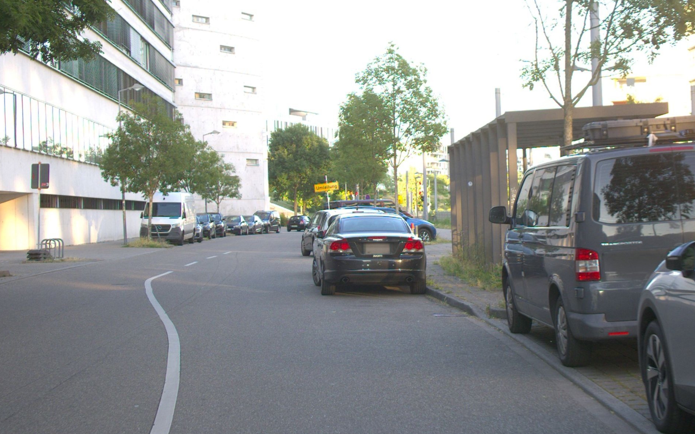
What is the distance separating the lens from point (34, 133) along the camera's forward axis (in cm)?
5046

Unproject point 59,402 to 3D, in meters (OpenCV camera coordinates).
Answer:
(-2.24, 1.44, 9.84)

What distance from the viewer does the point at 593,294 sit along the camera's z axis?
1065cm

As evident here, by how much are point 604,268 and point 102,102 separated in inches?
2217

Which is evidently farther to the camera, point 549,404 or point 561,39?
point 561,39

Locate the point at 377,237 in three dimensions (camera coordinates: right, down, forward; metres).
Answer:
(0.50, 0.34, 20.81)

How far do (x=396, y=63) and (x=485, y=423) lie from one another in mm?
35493

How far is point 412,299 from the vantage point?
817 inches

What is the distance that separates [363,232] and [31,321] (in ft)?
20.5

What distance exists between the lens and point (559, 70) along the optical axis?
1682 centimetres

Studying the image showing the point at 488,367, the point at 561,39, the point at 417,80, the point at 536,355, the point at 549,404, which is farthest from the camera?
the point at 417,80

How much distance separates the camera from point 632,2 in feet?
51.0

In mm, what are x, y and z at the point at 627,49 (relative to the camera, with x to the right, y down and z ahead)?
(3908, -2332, 17661)

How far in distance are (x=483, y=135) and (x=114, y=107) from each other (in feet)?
152

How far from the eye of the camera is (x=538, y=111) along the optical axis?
1949 cm

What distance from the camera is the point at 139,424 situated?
8.75 metres

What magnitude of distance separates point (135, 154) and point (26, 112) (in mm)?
5651

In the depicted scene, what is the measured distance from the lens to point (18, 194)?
51959mm

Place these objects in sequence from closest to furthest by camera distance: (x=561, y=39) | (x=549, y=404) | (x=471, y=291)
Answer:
(x=549, y=404)
(x=561, y=39)
(x=471, y=291)

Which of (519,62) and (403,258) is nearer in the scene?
(519,62)

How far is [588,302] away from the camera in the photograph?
1064cm

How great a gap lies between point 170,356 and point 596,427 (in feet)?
17.8

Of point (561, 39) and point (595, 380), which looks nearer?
point (595, 380)
